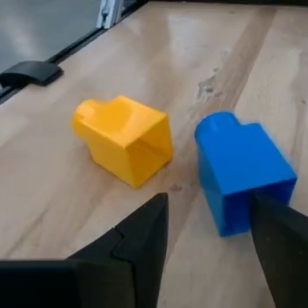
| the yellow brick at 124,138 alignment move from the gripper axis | Left 38 mm, then up 16 mm |
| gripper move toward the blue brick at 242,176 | Right 14 mm, then up 9 mm, then forward 5 mm |
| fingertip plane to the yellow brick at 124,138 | 32 mm |
